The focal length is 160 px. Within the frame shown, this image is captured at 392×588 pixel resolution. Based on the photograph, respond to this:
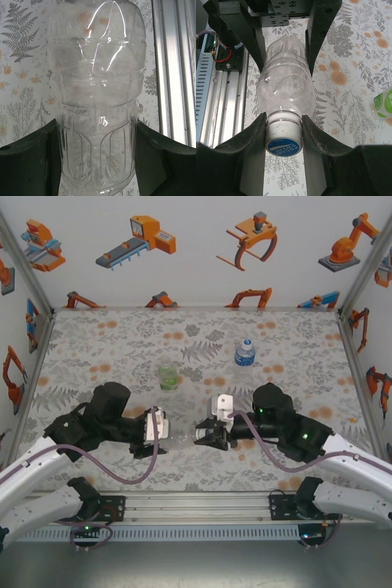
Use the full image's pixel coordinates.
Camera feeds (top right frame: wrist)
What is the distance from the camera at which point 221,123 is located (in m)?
0.37

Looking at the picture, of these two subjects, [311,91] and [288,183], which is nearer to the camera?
[311,91]

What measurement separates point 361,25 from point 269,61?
50.2 centimetres

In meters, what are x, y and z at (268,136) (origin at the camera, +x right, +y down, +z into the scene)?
(-0.020, 0.030, 0.124)

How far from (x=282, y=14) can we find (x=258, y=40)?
0.129 ft

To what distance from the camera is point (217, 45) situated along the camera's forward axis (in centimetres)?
45.0

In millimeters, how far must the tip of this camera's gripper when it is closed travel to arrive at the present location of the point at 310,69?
89

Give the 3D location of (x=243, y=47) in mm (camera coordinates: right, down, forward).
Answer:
(-143, -143, 451)

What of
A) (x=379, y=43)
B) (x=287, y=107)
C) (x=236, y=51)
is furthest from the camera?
(x=379, y=43)

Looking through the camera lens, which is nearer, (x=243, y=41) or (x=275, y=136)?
(x=275, y=136)

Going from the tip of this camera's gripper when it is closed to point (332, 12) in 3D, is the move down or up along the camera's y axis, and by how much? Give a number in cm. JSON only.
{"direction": "up", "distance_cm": 9.5}

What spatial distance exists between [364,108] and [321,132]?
0.37 metres

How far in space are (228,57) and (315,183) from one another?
422mm

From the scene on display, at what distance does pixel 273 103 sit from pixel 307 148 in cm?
6.3

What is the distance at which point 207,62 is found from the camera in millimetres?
426

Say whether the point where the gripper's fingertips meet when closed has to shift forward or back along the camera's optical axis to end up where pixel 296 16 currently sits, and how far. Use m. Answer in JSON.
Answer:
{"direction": "forward", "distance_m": 0.049}

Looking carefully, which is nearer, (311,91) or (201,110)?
(311,91)

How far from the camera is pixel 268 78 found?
17.2 centimetres

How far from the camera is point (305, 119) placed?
12.8 cm

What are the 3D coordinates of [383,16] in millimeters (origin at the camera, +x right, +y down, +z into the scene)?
(329, -301, 598)

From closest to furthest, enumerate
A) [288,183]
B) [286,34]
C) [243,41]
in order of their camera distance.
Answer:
1. [243,41]
2. [288,183]
3. [286,34]

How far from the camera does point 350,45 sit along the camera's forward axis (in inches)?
20.32

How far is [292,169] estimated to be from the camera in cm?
34.7

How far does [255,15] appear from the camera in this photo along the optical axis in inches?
7.01

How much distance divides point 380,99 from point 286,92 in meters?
0.31

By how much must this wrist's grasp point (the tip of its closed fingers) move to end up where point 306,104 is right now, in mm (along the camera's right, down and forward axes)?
(21, -12, 16)

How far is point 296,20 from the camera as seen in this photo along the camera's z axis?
1.742 ft
